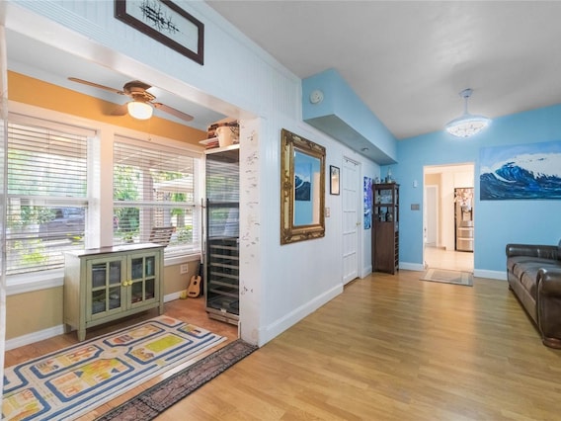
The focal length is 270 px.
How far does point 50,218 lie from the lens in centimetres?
285

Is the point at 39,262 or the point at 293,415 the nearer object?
the point at 293,415

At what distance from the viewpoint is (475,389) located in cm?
177

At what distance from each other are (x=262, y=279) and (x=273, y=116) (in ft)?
5.01

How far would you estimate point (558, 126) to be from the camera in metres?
4.06

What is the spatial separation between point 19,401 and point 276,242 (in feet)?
6.67

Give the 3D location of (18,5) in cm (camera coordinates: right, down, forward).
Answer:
(-105, -83, 114)

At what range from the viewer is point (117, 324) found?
116 inches

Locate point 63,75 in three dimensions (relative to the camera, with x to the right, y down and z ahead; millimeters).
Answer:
(-2115, -1322, 2761)

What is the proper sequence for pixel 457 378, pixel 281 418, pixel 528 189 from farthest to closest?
1. pixel 528 189
2. pixel 457 378
3. pixel 281 418

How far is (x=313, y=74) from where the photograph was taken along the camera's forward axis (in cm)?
284

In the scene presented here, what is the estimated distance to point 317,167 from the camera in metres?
3.32

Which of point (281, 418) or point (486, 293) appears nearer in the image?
point (281, 418)

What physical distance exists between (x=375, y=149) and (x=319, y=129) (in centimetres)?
150

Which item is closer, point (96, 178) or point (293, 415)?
point (293, 415)

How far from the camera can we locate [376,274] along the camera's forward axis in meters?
5.12

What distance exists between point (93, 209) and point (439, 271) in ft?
18.7

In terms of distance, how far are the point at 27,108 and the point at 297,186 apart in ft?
8.65

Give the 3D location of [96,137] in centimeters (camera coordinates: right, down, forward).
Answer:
(-205, -81, 313)

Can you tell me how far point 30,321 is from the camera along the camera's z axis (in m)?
2.60

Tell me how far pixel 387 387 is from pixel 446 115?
401 centimetres

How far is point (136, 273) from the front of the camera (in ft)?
9.89

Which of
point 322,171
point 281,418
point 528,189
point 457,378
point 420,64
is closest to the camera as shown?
point 281,418
